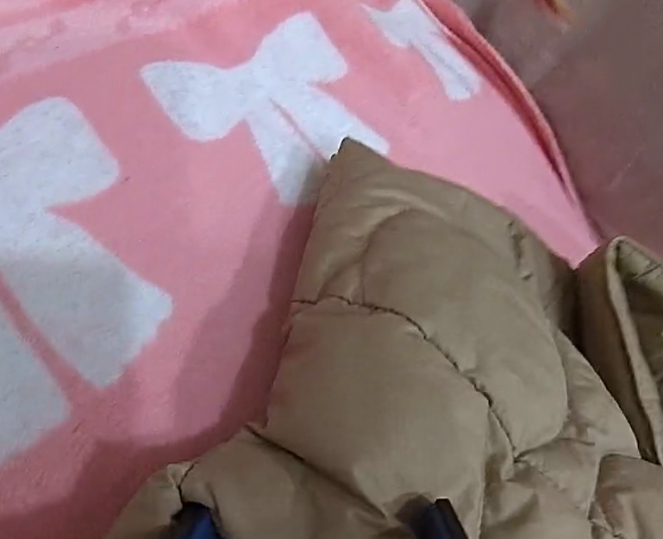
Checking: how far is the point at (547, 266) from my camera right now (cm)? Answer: 25 centimeters
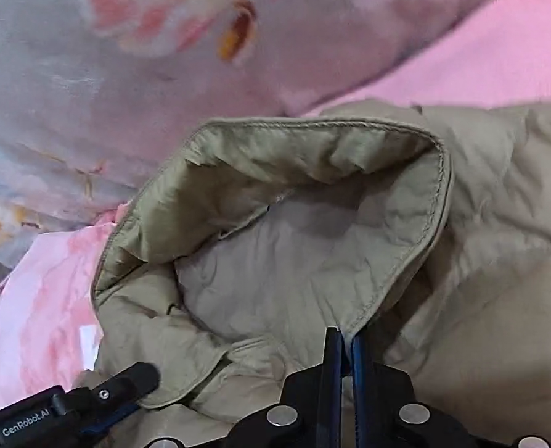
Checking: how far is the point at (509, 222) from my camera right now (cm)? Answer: 12 centimeters
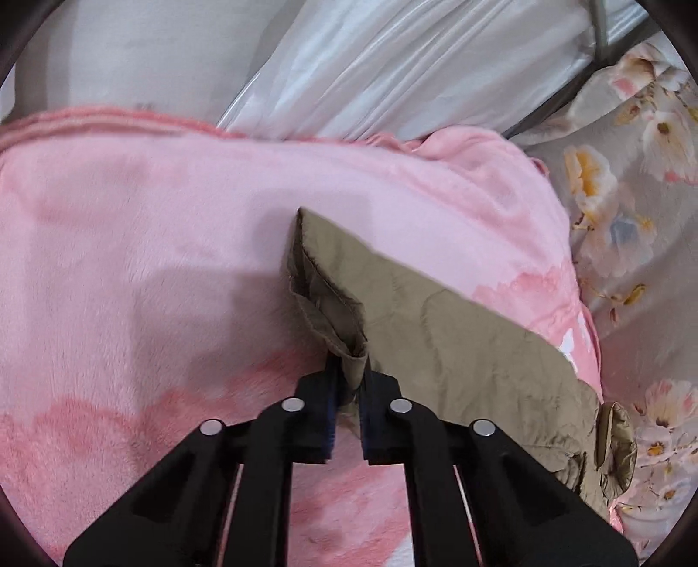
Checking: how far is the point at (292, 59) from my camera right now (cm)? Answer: 16 centimeters
